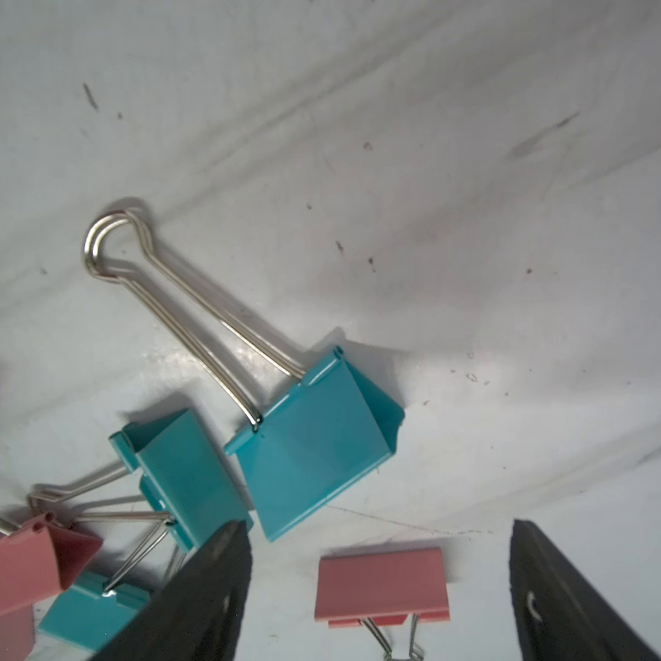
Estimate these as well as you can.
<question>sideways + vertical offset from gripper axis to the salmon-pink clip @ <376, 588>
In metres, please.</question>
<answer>left 0.002 m, down 0.054 m</answer>
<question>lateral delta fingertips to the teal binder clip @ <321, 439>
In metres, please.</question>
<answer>left 0.017 m</answer>
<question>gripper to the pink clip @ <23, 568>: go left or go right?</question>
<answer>left</answer>
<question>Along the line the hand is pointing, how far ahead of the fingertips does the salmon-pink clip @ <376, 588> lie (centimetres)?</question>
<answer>approx. 2.1 cm</answer>
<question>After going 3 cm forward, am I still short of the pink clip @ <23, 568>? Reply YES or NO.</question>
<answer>NO</answer>
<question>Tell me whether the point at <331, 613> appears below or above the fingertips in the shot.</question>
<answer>below</answer>
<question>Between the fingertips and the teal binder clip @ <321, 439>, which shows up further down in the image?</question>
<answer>the fingertips</answer>
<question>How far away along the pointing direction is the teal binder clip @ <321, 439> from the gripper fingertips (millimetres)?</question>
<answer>approx. 19 mm</answer>
